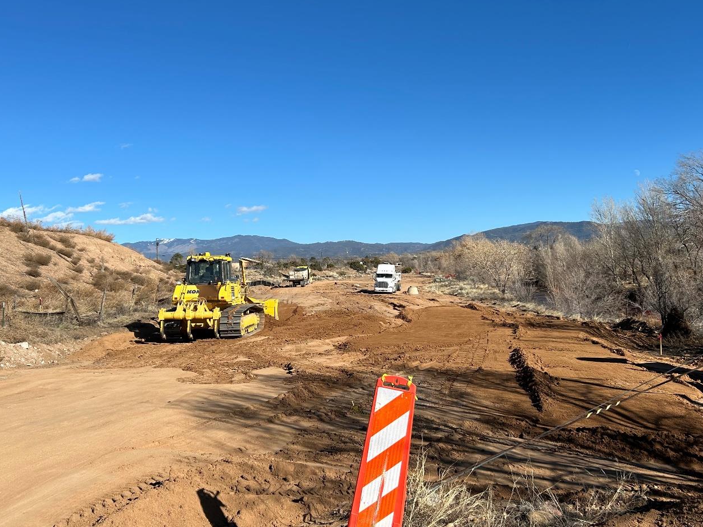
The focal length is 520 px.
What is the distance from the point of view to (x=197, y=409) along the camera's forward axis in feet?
30.3

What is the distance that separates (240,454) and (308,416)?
220 centimetres

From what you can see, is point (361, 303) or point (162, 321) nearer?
point (162, 321)

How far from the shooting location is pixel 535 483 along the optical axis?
5821mm

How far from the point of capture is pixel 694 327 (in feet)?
67.2

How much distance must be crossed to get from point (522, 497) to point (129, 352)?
13.9 m

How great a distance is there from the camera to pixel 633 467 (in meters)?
6.50

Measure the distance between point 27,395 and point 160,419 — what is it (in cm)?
376

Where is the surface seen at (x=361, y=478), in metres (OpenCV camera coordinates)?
(0.06, 1.38, 3.37)

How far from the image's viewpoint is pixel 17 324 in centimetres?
1634

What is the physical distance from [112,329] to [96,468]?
14.2m

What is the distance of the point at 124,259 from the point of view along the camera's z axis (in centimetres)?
4264

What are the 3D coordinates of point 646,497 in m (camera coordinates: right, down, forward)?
(2.76, 2.19, 4.98)

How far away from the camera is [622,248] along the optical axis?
2808 centimetres

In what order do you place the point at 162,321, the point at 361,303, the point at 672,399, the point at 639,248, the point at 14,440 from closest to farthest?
the point at 14,440 < the point at 672,399 < the point at 162,321 < the point at 639,248 < the point at 361,303

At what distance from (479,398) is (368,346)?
750cm

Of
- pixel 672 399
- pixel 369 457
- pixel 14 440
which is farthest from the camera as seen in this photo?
pixel 672 399

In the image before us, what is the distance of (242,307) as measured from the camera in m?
19.1

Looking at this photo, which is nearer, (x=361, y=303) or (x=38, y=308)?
(x=38, y=308)

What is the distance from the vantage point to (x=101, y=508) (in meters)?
4.85

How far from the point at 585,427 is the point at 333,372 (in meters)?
6.23

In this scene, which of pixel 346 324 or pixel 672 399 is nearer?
pixel 672 399

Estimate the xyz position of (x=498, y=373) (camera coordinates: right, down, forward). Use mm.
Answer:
(3569, 2665, 12780)
